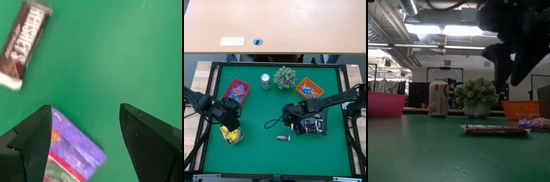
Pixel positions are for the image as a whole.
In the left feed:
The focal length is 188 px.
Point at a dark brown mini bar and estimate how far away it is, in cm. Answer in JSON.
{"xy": [20, 43], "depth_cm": 17.2}
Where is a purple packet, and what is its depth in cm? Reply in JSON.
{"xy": [70, 153], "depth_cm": 16.6}
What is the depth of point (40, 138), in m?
0.08
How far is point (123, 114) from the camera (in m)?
0.10
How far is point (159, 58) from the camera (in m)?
0.18
